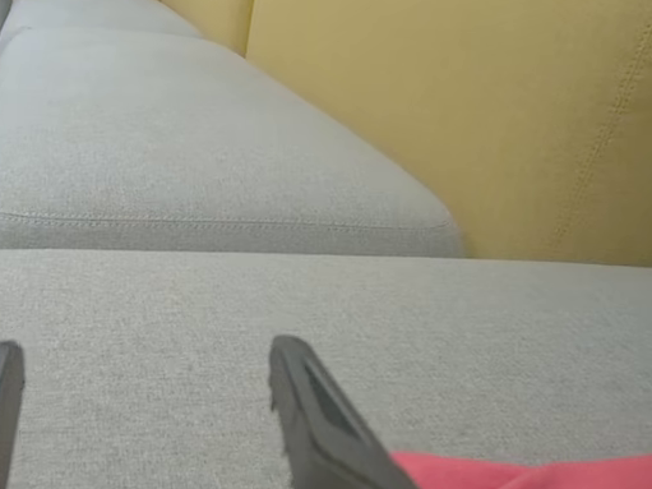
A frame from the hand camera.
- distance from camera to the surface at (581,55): 71.2cm
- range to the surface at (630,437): 34.4cm
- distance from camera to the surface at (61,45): 114.7cm
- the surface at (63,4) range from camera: 185.5cm
